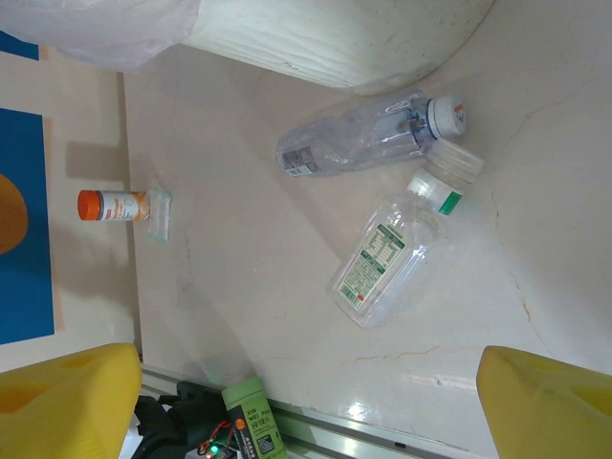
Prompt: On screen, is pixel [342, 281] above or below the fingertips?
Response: Above.

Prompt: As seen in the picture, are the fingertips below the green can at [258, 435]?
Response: No.

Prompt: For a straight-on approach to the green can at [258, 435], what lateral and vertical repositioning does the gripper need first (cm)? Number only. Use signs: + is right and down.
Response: [-5.6, 33.6]

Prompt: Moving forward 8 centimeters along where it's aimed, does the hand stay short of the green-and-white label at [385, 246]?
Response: Yes.

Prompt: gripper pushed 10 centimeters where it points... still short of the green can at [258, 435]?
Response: Yes.

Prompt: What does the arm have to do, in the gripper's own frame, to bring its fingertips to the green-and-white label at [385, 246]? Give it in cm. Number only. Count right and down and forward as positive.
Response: [6.1, 7.2, 18.9]

